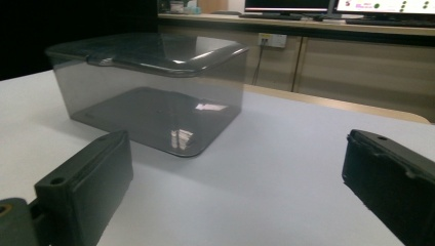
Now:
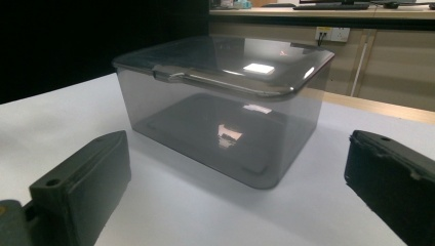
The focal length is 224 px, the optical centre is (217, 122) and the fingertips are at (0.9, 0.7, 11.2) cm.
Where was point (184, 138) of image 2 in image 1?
[120, 122]
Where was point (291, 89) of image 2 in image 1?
[203, 68]
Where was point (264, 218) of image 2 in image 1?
[189, 178]
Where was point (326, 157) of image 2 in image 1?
[246, 133]
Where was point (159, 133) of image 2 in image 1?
[97, 120]
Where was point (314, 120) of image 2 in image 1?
[236, 104]
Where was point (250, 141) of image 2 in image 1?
[176, 119]
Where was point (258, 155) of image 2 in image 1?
[181, 128]
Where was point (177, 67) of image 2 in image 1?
[108, 53]
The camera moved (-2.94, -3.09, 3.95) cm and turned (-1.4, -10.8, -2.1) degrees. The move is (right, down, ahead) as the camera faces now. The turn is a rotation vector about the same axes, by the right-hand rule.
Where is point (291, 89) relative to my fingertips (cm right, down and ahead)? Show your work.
Match in image 1: (203, 68)
Lens distortion: small
Without the rotation = (203, 68) rotated by (1.4, 10.8, 2.1) degrees = (248, 62)
Disparity in x = 248 - 291 = -43 px
Pixels from centre = 248 - 217 = 31 px
Depth = (focal length * move right - pixels from centre * move ahead) / disparity = (224 * (-2.94) - 31 * 3.95) / (-43) = (-658.56 - 122.45) / (-43) = -781.01 / (-43) = 18.2 cm
Right of the camera = (x - centre x) * depth / focal length = (291 - 217) * 18.2 / 224 = 6.0 cm
Down from the camera = (y - centre y) * depth / focal length = (89 - 122) * 18.2 / 224 = -2.7 cm
From the fingertips = (right, down, depth) - fingertips = (6.0, -2.7, 18.2) - (0.9, 0.7, 11.2) = (5.1, -3.4, 7.0) cm
Between the fingers? no
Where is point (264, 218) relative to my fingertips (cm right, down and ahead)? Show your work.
Match in image 1: (189, 178)
Lens distortion: small
Without the rotation = (189, 178) rotated by (1.4, 10.8, 2.1) degrees = (230, 172)
Disparity in y = 172 - 218 = -46 px
Pixels from centre = 172 - 122 = 50 px
Depth = (focal length * move down - pixels from centre * move ahead) / disparity = (224 * (-3.09) - 50 * 3.95) / (-46) = (-692.16 - 197.5) / (-46) = -889.66 / (-46) = 19.3 cm
Right of the camera = (x - centre x) * depth / focal length = (264 - 217) * 19.3 / 224 = 4.0 cm
Down from the camera = (y - centre y) * depth / focal length = (218 - 122) * 19.3 / 224 = 8.3 cm
From the fingertips = (right, down, depth) - fingertips = (4.0, 8.3, 19.3) - (0.9, 0.7, 11.2) = (3.1, 7.6, 8.1) cm
Between the fingers? no
